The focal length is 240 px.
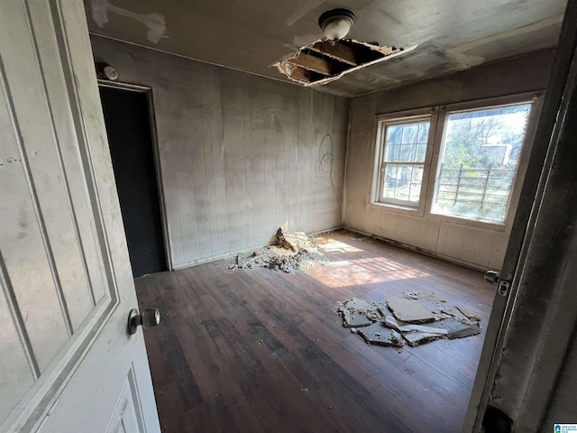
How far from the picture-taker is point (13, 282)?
1.03ft

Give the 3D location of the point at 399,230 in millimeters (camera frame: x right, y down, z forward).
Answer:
(1852, 232, 3936)

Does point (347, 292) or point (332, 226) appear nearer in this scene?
point (347, 292)

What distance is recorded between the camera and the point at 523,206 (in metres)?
0.45

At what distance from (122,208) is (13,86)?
2733 millimetres

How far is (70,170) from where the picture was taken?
0.48m

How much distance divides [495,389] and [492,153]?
3.44 m

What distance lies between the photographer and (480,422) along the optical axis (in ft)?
1.42

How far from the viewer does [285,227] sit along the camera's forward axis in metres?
4.01

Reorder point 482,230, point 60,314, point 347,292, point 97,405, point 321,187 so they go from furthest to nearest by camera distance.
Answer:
point 321,187
point 482,230
point 347,292
point 97,405
point 60,314

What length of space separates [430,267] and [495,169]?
4.71 feet

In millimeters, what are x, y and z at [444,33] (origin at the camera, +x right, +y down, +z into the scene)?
(1424, -1662, 2154)

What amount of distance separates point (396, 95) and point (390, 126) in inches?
18.4

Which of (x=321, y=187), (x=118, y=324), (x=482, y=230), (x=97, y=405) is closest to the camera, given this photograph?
(x=97, y=405)

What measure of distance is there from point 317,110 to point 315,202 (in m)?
1.58

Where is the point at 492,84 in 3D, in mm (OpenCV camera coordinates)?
(2408, -1558, 2791)

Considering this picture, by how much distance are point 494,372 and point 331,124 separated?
428 centimetres

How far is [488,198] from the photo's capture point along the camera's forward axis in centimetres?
300

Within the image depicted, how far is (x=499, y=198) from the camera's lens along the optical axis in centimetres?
292

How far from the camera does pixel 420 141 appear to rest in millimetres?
3574

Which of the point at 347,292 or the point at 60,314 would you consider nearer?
the point at 60,314

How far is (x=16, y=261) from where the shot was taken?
324 millimetres

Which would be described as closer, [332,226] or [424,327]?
[424,327]
